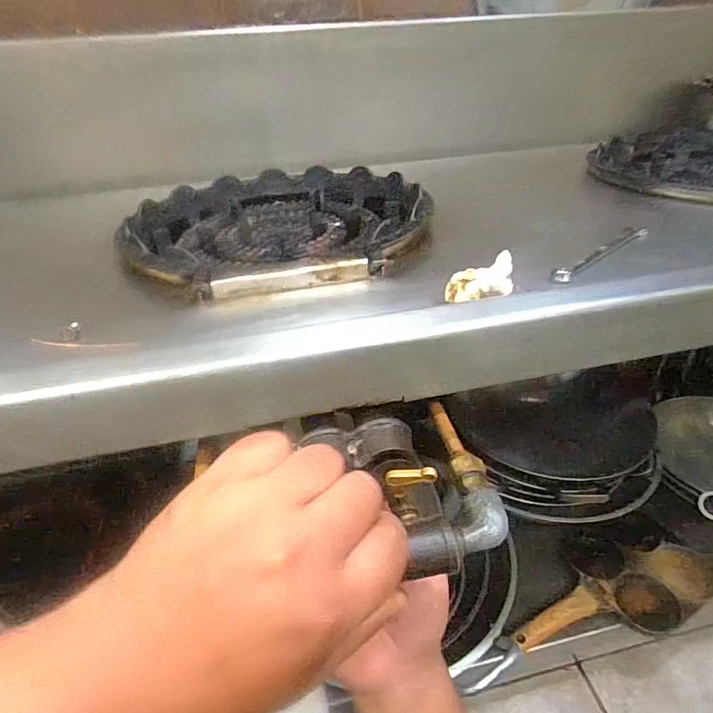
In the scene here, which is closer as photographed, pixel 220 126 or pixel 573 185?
pixel 573 185

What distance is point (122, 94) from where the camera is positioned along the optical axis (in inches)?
29.15

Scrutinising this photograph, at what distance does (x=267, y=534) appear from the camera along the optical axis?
0.161 metres

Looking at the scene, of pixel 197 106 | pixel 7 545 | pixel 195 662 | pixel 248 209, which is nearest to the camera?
pixel 195 662

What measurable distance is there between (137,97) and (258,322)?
63.9cm

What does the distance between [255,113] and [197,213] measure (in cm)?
29.8

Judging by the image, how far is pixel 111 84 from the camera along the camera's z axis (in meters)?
0.726

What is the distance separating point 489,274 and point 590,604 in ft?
2.092

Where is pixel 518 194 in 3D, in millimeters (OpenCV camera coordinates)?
(255, -255, 724)

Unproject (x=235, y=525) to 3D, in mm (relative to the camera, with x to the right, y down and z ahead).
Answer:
(-43, 60, 163)

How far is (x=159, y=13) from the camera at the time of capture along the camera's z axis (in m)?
0.690

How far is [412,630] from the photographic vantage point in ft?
0.890

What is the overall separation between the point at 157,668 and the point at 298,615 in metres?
0.054

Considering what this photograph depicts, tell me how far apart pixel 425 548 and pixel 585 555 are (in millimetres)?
646

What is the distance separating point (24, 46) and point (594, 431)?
1065 millimetres

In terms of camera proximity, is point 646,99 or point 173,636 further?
point 646,99

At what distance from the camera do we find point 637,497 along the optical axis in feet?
2.410

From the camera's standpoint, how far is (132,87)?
0.733m

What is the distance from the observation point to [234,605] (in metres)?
0.156

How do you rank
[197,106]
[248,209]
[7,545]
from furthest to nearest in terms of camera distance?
[197,106] → [248,209] → [7,545]

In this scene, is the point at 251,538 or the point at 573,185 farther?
the point at 573,185

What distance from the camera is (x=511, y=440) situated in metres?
0.848

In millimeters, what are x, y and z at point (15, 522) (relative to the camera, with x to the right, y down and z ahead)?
(-267, 130, 361)
